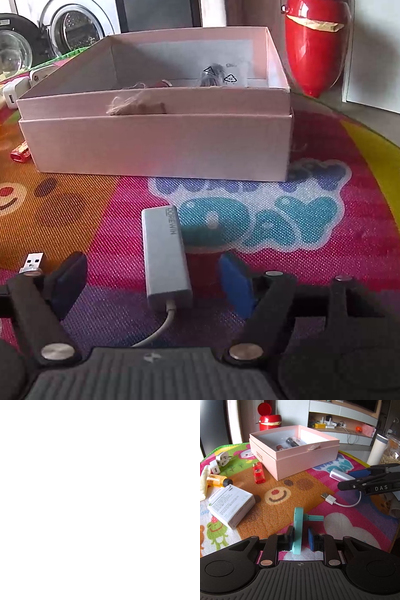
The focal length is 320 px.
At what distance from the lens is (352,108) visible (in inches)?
56.99

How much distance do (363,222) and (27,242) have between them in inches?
8.60

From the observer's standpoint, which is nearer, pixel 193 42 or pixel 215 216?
pixel 215 216

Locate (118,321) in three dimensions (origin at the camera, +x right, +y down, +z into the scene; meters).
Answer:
(-0.039, 0.061, 0.147)

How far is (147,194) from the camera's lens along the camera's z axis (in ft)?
0.72

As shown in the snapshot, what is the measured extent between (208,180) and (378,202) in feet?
0.41

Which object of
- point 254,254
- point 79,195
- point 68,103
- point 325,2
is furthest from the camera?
point 325,2

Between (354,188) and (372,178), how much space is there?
25 mm

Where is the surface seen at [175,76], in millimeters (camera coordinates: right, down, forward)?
(-27, -149, 366)

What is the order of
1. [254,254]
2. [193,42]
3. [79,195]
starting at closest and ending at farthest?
[254,254] < [79,195] < [193,42]

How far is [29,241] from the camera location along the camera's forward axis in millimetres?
189

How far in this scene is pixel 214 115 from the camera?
0.627ft

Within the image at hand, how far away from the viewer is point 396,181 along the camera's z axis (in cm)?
22.2

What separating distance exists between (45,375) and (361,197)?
0.21 m

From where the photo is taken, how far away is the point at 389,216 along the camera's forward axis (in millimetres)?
189

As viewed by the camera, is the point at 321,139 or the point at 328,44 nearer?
the point at 321,139

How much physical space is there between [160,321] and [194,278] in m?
0.03

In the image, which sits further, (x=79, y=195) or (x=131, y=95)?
(x=79, y=195)

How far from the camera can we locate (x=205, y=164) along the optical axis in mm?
217

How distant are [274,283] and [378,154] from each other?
217mm

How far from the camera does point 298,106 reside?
1.027 feet

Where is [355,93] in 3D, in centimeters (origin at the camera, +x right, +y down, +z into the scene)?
(82.3, -52.4, 144.1)

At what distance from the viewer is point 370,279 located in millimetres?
155
